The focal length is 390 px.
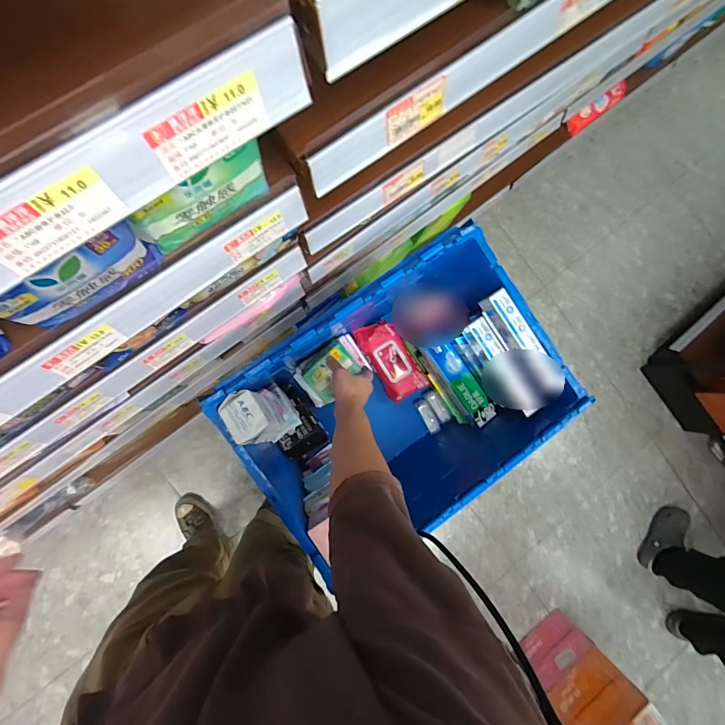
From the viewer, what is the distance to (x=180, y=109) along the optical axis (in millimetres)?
191

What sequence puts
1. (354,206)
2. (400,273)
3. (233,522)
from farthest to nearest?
(233,522) > (400,273) > (354,206)

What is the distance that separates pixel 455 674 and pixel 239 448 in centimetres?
49.9

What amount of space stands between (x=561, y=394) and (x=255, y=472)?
59.4 centimetres

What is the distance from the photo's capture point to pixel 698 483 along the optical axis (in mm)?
1858

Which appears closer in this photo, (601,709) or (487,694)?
(487,694)

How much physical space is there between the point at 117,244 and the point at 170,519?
146.5cm

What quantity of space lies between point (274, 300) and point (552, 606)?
1.827m

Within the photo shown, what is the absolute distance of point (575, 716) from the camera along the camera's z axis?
1276 millimetres

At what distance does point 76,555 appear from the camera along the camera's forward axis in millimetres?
1413

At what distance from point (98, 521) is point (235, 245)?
1.515 metres

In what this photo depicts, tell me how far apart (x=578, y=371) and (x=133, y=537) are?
1.906m

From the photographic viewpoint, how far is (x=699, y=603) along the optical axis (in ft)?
5.552

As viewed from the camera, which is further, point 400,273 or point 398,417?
point 398,417

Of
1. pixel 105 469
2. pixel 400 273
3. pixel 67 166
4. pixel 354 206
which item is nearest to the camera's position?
pixel 67 166

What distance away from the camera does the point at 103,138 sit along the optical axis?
180 millimetres

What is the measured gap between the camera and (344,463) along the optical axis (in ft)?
1.826

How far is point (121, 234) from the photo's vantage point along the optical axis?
0.272m

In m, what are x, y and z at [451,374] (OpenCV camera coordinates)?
(0.206, 0.027, 0.901)

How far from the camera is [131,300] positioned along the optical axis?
0.347 meters

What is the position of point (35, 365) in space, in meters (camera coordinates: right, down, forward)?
(-0.279, 0.003, 0.334)

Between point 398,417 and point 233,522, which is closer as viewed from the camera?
point 398,417

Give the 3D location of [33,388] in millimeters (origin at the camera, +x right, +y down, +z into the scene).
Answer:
(-292, 23, 348)
